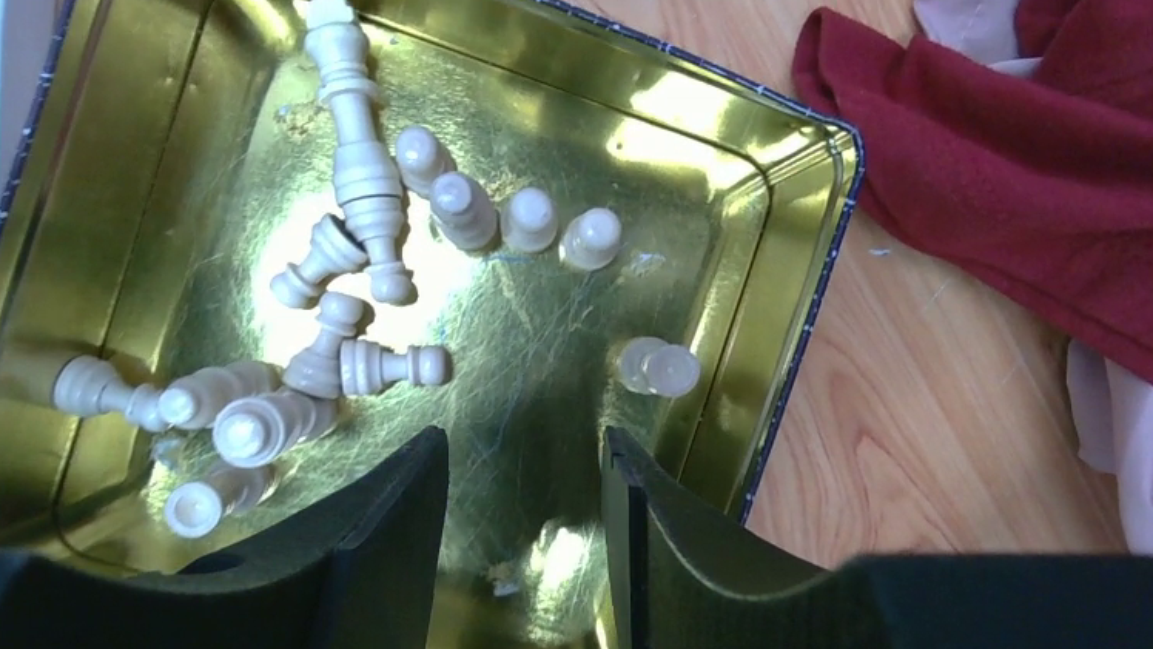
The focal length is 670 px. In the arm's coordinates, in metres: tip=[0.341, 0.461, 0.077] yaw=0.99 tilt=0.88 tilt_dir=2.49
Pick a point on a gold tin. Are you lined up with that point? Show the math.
Gold tin: pixel (168, 204)
Spot straight below the gripper: (515, 423)
Error right in the image ~ -0.098 m
Error up in the image ~ 0.061 m
Image right, in the arm's axes = (cos(yaw), sin(yaw)) = (cos(0.99), sin(0.99)) = (0.549, 0.836)
Image up, in the arm's axes = (-sin(yaw), cos(yaw)) = (-0.836, 0.549)
Move = error right * image right + error up * image up = -0.098 * (0.549, 0.836) + 0.061 * (-0.836, 0.549) = (-0.105, -0.048) m
Goal = tip + move = (0.341, 0.461) + (-0.105, -0.048) = (0.236, 0.413) m
Length of the move = sqrt((-0.105)**2 + (-0.048)**2) = 0.115 m
Lined up (within 0.02 m)? 0.115 >= 0.02, so no
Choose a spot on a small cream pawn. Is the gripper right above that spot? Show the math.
Small cream pawn: pixel (313, 367)
Spot straight below the gripper: (515, 423)
Error right in the image ~ -0.055 m
Error up in the image ~ 0.016 m
Image right, in the arm's axes = (cos(yaw), sin(yaw)) = (cos(0.99), sin(0.99)) = (0.549, 0.836)
Image up, in the arm's axes = (-sin(yaw), cos(yaw)) = (-0.836, 0.549)
Move = error right * image right + error up * image up = -0.055 * (0.549, 0.836) + 0.016 * (-0.836, 0.549) = (-0.044, -0.037) m
Goal = tip + move = (0.341, 0.461) + (-0.044, -0.037) = (0.297, 0.424) m
Length of the move = sqrt((-0.044)**2 + (-0.037)**2) = 0.057 m
Lined up (within 0.02 m)? 0.057 >= 0.02, so no
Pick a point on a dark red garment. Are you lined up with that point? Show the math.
Dark red garment: pixel (1039, 174)
Spot straight below the gripper: (515, 423)
Error right in the image ~ 0.119 m
Error up in the image ~ 0.061 m
Image right, in the arm's axes = (cos(yaw), sin(yaw)) = (cos(0.99), sin(0.99)) = (0.549, 0.836)
Image up, in the arm's axes = (-sin(yaw), cos(yaw)) = (-0.836, 0.549)
Move = error right * image right + error up * image up = 0.119 * (0.549, 0.836) + 0.061 * (-0.836, 0.549) = (0.014, 0.133) m
Goal = tip + move = (0.341, 0.461) + (0.014, 0.133) = (0.355, 0.594) m
Length of the move = sqrt(0.014**2 + 0.133**2) = 0.134 m
Lined up (within 0.02 m)? 0.134 >= 0.02, so no
